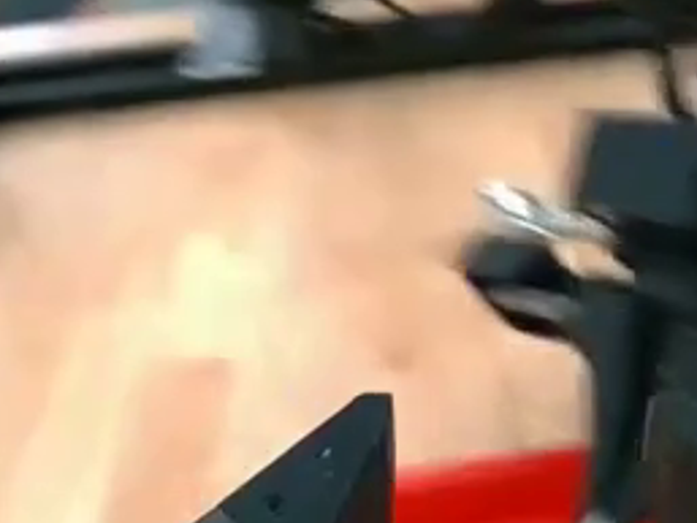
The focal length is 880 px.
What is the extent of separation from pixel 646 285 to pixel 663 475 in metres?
0.194

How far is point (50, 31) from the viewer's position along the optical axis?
799 mm

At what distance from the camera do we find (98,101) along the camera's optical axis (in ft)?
2.288

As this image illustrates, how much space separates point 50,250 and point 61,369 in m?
0.112

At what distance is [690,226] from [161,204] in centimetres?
41.4

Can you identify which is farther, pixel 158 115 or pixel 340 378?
pixel 158 115

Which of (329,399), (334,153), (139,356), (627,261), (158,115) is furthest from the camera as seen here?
(158,115)

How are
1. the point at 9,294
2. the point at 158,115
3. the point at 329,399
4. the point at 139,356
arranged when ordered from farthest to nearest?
1. the point at 158,115
2. the point at 9,294
3. the point at 139,356
4. the point at 329,399

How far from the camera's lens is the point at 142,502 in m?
0.408

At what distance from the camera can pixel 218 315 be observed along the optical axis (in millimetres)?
498

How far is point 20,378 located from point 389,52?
348 millimetres

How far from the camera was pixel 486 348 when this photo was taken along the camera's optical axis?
0.444 meters

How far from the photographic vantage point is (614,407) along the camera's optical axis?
280 millimetres

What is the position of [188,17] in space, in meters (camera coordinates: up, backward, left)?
(0.208, -0.777, 0.134)

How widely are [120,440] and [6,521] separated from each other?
0.197 ft

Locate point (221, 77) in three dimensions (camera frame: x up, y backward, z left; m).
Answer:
(0.138, -0.678, 0.093)

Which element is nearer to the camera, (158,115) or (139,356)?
(139,356)

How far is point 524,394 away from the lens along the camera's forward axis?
16.36 inches

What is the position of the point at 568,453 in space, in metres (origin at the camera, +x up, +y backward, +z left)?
(-0.081, -0.360, -0.093)

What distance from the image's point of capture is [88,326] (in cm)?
51.0

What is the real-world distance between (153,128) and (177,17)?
0.160m

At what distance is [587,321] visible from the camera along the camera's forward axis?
0.293 m

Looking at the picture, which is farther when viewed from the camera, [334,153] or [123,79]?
[123,79]
